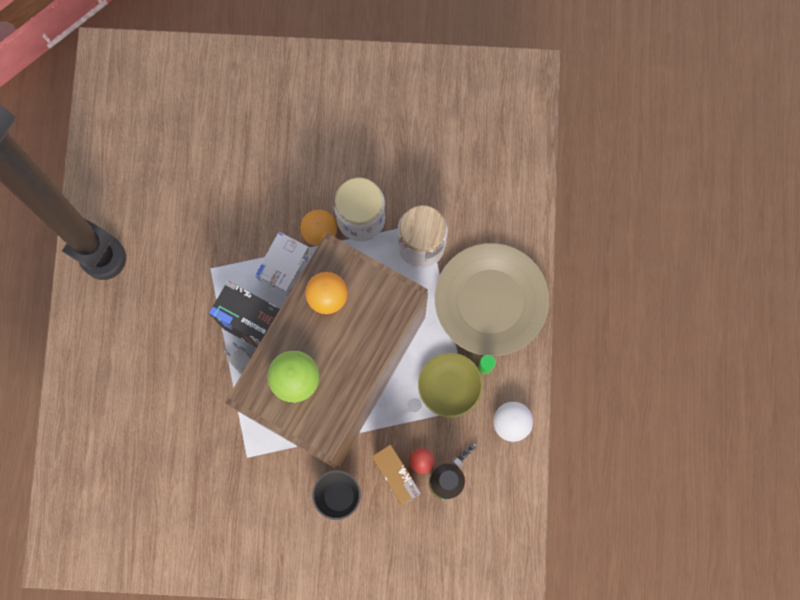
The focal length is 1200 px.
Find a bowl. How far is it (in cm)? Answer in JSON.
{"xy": [450, 385], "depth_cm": 206.7}
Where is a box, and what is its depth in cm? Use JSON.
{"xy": [396, 475], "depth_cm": 187.6}
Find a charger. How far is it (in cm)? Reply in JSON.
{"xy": [238, 358], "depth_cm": 205.5}
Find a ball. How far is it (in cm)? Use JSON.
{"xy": [422, 460], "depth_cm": 200.6}
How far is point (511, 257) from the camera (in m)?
2.095
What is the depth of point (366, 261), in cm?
186.7
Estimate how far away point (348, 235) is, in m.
2.090
